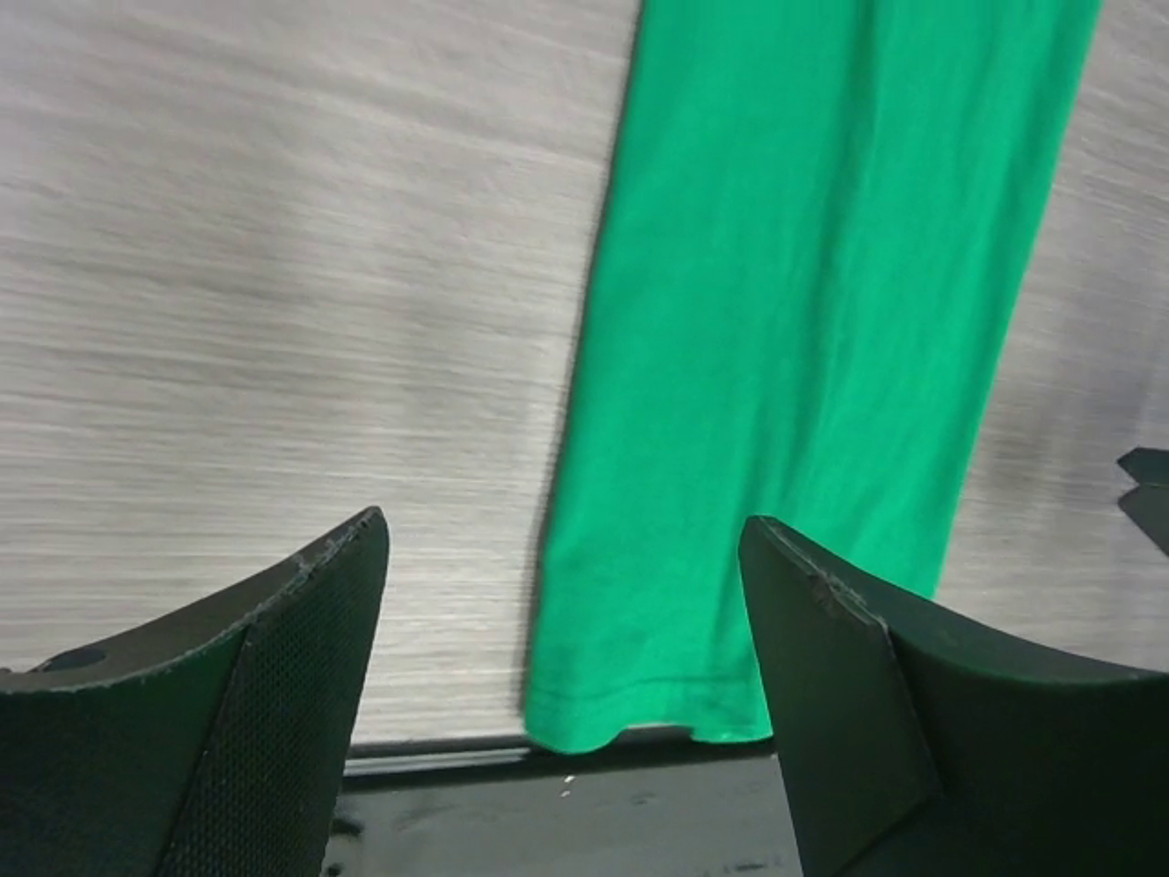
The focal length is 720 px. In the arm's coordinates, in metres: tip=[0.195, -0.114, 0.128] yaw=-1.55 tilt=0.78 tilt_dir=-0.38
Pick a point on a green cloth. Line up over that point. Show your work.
Green cloth: at (833, 169)
Where the gripper would land: (452, 440)
Error right in the image ≈ 0.156 m
Error up in the image ≈ 0.104 m
Image right, in the arm's axes = (cos(yaw), sin(yaw)) = (cos(-1.55), sin(-1.55)) = (0.021, -1.000)
Image up, in the arm's axes = (-sin(yaw), cos(yaw)) = (1.000, 0.021)
Move = error right × image right + error up × image up = 0.156 × (0.021, -1.000) + 0.104 × (1.000, 0.021) = (0.107, -0.154) m
Goal = tip + move = (0.195, -0.114) + (0.107, -0.154) = (0.302, -0.268) m
Distance to move = √(0.107² + (-0.154)²) = 0.188 m
Lined up before the move (within 0.02 m)? 0.188 ≥ 0.02, so no
